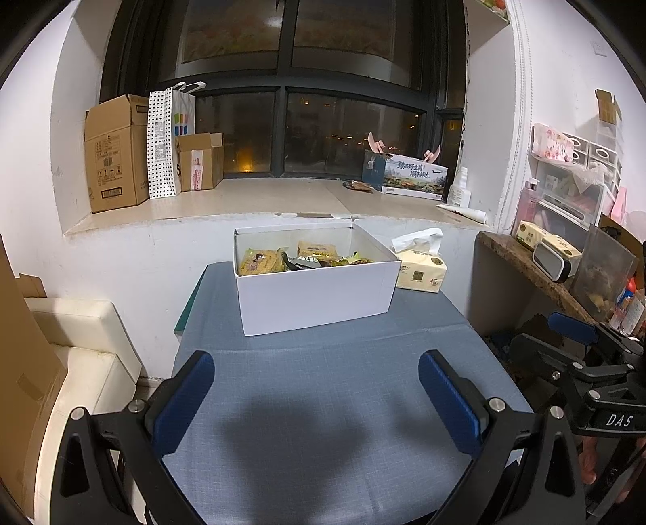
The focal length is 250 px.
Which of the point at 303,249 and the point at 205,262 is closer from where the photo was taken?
the point at 303,249

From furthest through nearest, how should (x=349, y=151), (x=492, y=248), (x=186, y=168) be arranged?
1. (x=349, y=151)
2. (x=186, y=168)
3. (x=492, y=248)

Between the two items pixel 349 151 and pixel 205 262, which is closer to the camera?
pixel 205 262

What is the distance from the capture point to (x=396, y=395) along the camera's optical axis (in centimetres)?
32.7

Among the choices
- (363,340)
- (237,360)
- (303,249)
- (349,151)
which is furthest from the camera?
(349,151)

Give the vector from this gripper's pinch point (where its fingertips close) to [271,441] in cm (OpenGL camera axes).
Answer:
(-5.8, -16.5, -12.5)

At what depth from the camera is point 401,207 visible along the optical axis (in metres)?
0.759

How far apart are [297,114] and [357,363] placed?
3.372 feet

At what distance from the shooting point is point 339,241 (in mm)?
605

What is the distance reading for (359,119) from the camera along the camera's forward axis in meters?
0.965

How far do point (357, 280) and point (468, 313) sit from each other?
792mm

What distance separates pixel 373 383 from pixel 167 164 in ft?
2.872

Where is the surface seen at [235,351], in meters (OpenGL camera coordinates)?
(-0.135, -0.118, -0.376)

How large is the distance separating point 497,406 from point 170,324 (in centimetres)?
84.4

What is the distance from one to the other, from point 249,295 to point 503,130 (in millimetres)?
956

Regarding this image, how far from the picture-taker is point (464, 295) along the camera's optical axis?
86.2 cm

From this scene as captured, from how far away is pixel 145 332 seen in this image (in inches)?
27.50

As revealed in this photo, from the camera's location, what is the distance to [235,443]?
24.5 cm

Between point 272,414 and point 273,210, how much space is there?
1.551ft

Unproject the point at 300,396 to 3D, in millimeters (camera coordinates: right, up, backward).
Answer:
(-26, -164, -319)

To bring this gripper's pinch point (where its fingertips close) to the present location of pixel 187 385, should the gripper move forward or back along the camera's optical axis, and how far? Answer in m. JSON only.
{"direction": "back", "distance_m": 0.047}

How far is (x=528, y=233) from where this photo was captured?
0.622 metres

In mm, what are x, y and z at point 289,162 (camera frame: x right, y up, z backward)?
(-133, 531, -1041)

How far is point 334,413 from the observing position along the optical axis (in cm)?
30.0

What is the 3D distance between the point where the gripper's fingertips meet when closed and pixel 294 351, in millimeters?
276

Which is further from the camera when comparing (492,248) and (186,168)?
(186,168)

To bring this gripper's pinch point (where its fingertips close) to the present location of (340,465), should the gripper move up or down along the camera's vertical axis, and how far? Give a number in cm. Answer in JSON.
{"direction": "down", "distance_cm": 18.7}
